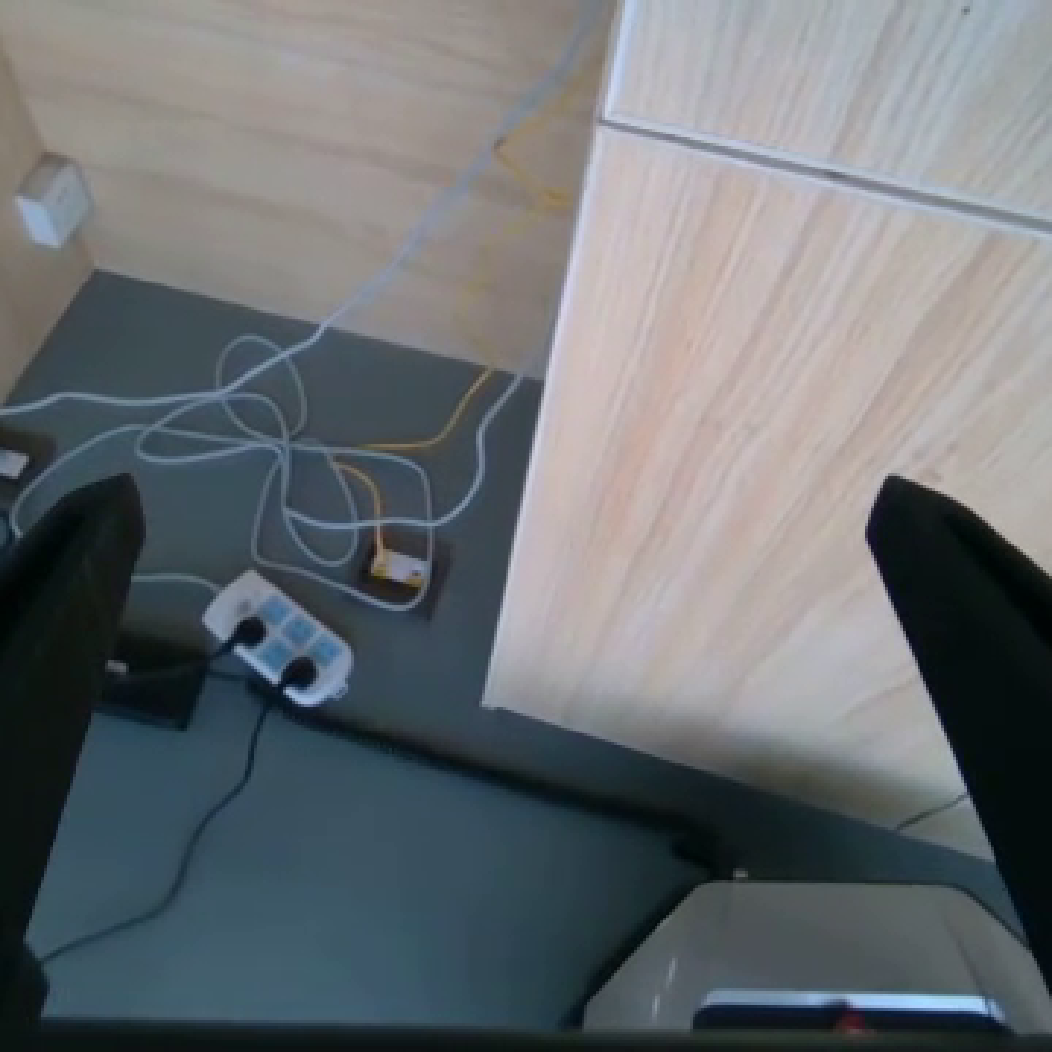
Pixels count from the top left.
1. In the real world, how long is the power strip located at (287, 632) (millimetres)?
170 millimetres
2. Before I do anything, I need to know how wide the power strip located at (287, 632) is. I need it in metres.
0.088 metres
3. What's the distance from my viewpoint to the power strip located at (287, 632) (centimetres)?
101.8 centimetres
